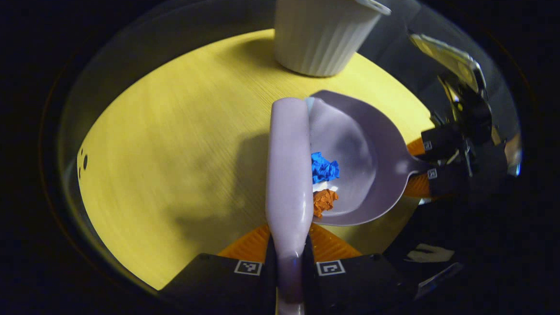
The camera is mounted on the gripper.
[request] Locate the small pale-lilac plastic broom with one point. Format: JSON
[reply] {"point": [289, 170]}
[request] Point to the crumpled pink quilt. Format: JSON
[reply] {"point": null}
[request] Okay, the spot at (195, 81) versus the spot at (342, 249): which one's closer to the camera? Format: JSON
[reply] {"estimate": "spot at (342, 249)"}
